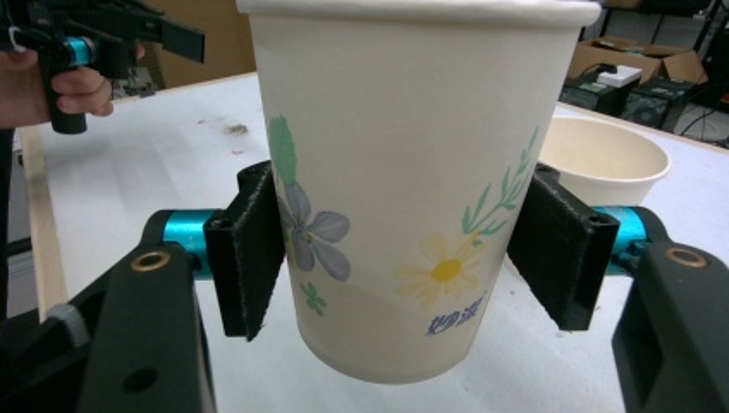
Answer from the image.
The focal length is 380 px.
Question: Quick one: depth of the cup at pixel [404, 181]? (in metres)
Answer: 0.07 metres

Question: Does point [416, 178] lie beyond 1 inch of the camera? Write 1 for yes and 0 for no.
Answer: 1

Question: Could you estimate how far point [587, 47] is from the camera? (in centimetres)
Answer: 236 centimetres

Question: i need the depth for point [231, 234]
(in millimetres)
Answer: 70 millimetres

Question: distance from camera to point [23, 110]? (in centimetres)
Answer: 30 centimetres

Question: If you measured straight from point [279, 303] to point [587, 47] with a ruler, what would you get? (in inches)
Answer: 111 inches

